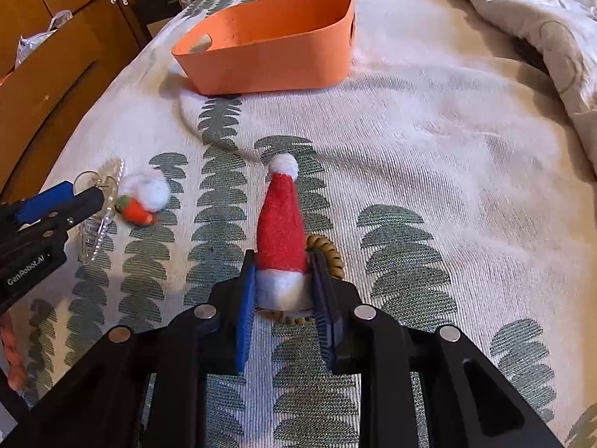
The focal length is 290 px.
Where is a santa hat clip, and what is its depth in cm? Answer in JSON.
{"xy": [281, 260], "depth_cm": 10.9}
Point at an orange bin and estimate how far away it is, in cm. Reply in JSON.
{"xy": [291, 40], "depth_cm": 21.9}
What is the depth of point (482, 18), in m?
0.334
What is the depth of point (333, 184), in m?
0.197
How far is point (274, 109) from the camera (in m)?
0.267
